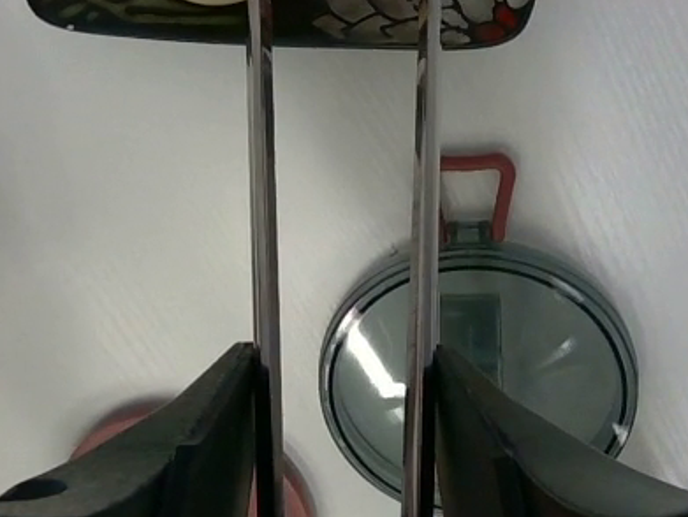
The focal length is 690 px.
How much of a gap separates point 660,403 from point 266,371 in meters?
0.234

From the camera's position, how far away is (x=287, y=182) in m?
0.299

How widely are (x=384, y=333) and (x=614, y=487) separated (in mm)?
232

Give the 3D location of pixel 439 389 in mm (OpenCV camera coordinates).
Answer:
(18, 25, 130)

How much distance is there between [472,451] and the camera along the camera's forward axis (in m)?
0.099

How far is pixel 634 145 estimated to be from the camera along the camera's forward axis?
26.8 cm

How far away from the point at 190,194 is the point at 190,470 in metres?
0.237

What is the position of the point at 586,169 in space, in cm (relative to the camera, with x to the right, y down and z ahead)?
(9.7, -3.5, 27.4)

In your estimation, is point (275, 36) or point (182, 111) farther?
point (182, 111)

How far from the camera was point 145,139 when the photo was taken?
30.3cm

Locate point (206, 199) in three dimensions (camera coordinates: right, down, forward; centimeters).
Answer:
(-6.1, -2.6, 30.9)

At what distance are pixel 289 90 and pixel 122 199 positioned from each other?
9.5 cm

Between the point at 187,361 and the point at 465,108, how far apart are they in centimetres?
18.3

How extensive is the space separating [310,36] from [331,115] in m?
0.041

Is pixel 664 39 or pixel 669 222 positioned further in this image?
pixel 669 222

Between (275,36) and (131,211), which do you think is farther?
(131,211)

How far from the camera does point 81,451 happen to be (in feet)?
1.221

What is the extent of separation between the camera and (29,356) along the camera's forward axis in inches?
14.22

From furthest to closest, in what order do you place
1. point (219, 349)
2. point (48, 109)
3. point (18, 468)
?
point (18, 468)
point (219, 349)
point (48, 109)

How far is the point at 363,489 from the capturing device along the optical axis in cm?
35.7

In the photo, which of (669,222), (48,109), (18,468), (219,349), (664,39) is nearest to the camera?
(664,39)

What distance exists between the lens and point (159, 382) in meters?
0.353

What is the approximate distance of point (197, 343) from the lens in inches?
13.38
